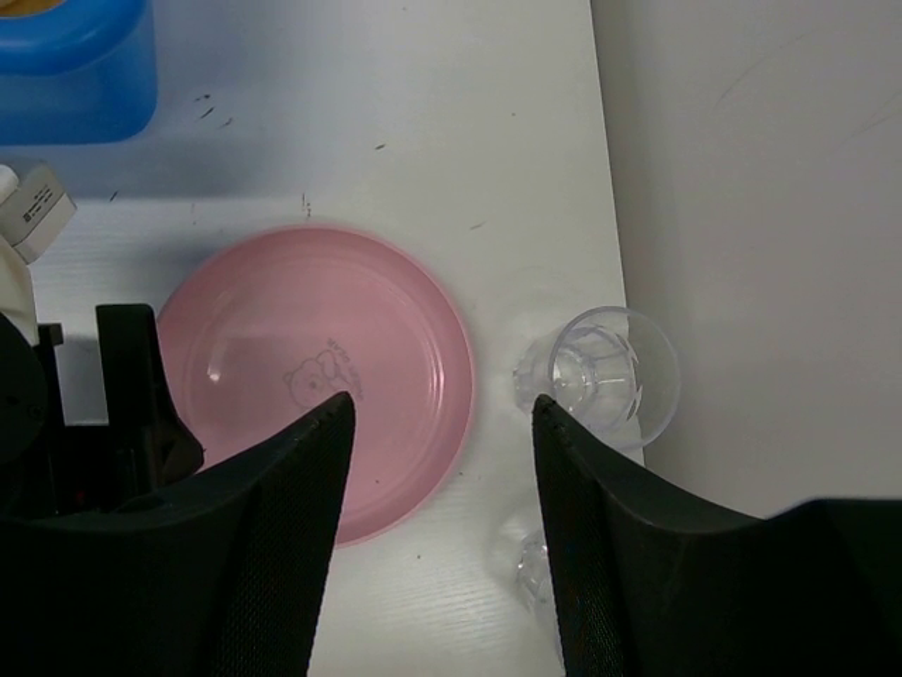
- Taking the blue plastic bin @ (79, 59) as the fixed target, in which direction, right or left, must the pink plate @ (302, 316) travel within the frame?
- left
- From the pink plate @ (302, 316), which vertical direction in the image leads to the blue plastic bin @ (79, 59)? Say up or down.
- up
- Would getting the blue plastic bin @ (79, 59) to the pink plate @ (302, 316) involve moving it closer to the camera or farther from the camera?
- farther
